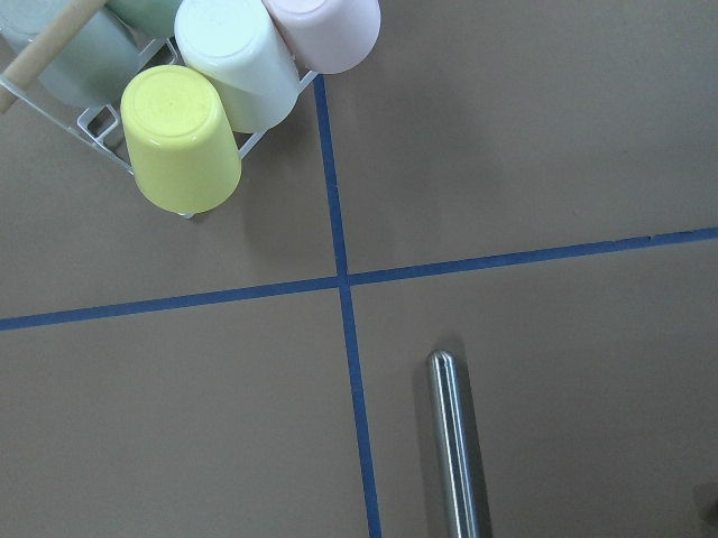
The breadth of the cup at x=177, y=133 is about 6.2 centimeters.
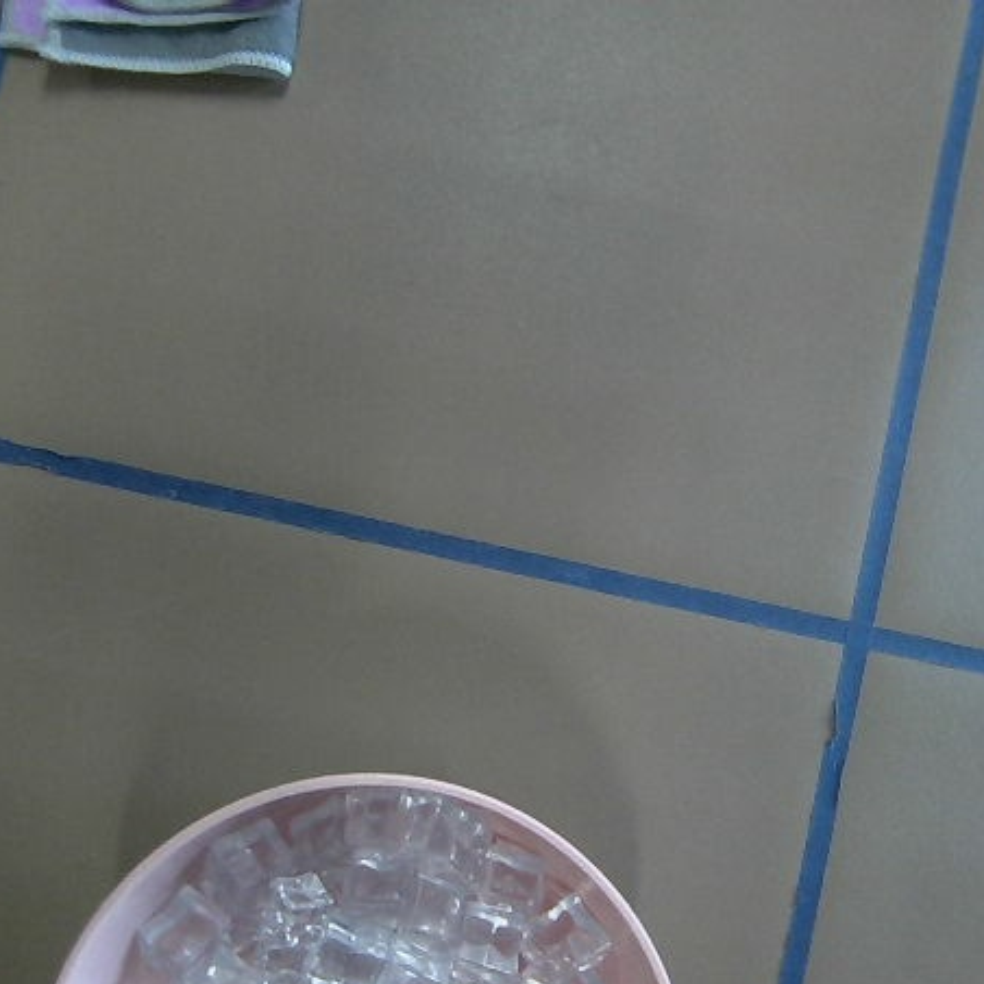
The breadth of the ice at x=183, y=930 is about 2.9 centimeters.
